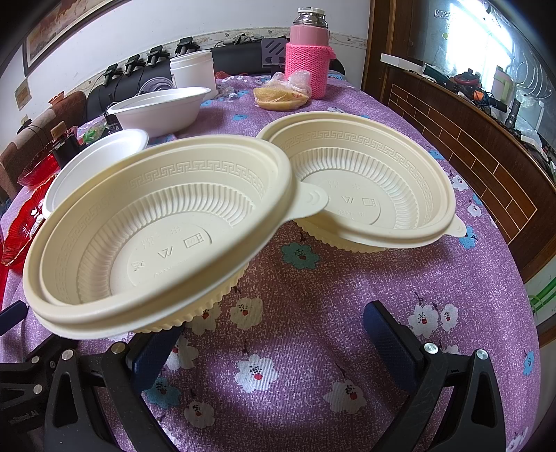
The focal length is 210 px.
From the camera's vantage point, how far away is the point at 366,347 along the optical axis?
9.6 centimetres

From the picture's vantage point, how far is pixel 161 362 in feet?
0.24

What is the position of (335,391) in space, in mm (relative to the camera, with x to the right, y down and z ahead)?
(30, 74, 82)

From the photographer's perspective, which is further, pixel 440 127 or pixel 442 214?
pixel 440 127

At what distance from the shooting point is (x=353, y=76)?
119.4 centimetres

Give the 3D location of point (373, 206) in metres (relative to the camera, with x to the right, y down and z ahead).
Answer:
(0.079, -0.027, 0.158)

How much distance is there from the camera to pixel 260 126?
0.770ft

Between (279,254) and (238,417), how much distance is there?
97mm

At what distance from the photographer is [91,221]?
10.6cm

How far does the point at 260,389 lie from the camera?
0.277 feet

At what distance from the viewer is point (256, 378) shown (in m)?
0.09

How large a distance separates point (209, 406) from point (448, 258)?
189mm

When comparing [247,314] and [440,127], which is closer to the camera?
[247,314]

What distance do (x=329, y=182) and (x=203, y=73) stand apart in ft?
1.08

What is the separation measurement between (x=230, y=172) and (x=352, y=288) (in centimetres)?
10.3

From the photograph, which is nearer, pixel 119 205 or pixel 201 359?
pixel 201 359

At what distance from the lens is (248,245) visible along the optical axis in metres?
0.06
